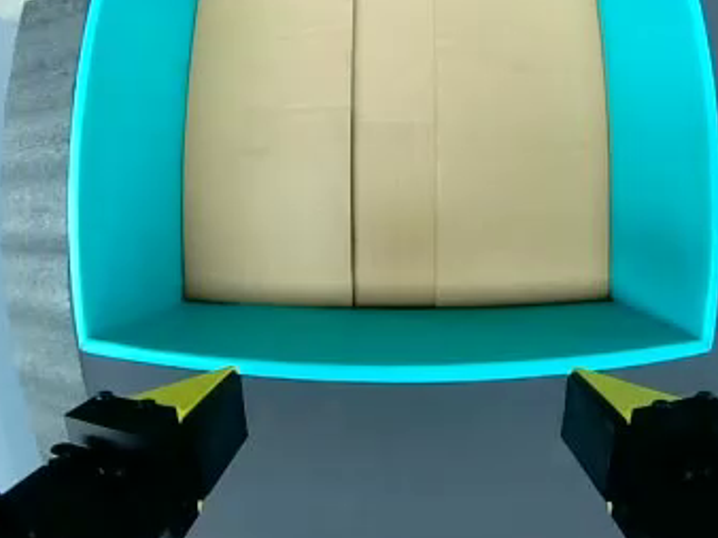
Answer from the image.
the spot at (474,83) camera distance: 31.8 centimetres
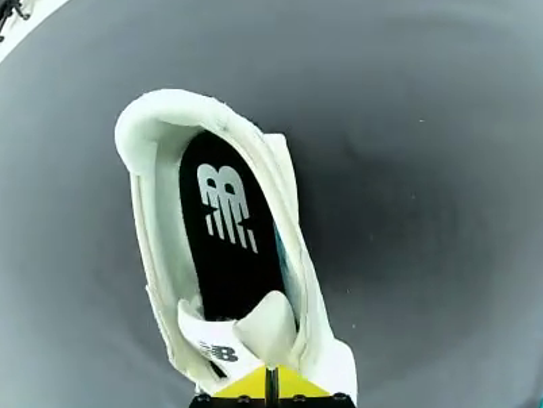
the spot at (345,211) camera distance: 20.5 centimetres
